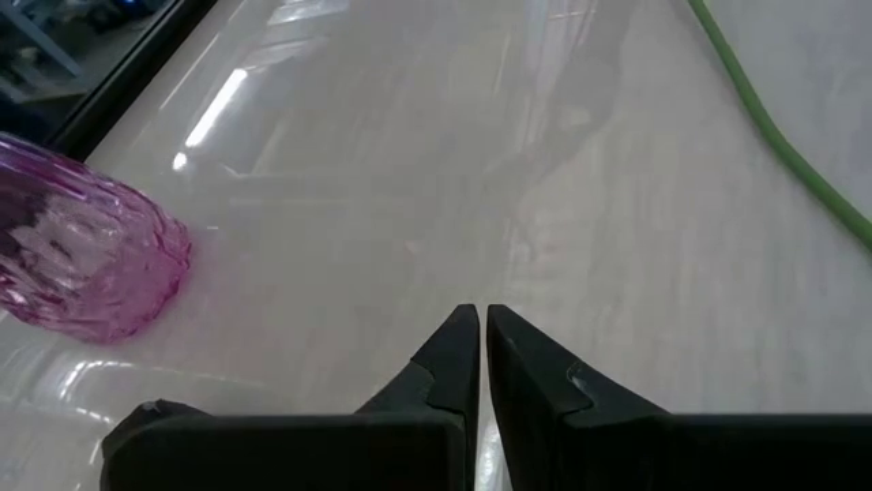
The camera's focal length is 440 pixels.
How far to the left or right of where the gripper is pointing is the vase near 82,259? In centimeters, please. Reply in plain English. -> Maybe 14 centimeters left.
